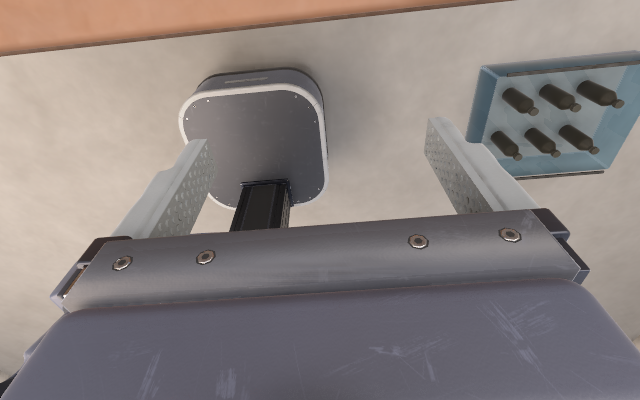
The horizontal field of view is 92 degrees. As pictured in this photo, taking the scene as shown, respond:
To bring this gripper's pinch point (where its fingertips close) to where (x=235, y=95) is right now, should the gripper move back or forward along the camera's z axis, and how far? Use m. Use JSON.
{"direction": "forward", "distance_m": 0.781}

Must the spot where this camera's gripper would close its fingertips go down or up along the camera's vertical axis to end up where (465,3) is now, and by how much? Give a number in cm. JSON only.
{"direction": "up", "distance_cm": 18.0}

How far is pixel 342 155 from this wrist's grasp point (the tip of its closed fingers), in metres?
1.218

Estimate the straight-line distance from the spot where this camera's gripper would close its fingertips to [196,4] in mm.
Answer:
231

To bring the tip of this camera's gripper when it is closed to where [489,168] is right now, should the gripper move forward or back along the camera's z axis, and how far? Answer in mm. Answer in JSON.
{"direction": "back", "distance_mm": 48}

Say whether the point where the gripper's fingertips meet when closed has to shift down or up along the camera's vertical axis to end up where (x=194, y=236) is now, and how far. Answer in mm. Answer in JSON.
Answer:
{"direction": "down", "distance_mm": 38}

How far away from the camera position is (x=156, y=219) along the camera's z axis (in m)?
0.109

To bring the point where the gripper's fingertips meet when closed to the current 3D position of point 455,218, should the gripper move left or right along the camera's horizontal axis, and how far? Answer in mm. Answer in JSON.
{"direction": "right", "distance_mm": 35}

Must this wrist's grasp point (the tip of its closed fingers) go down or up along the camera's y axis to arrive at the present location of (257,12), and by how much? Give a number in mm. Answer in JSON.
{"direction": "up", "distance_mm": 150}

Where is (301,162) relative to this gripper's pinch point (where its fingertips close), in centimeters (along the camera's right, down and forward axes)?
(-6.4, -10.4, 93.0)

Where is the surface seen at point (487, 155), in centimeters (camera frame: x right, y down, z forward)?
(6.5, -1.7, 12.0)

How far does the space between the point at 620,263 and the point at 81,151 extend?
9.625ft

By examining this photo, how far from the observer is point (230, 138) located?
1.031 meters

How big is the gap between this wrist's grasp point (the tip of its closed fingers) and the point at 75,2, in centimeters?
30.2

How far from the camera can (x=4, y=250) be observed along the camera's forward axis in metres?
1.716

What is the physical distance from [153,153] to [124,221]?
141.9cm

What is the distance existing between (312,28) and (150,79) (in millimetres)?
631

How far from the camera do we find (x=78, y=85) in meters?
1.165

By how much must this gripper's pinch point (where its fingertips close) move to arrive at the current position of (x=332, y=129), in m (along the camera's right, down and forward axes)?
(0.053, -0.266, 1.125)

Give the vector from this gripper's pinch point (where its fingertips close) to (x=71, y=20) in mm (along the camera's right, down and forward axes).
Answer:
(-238, -144, 135)
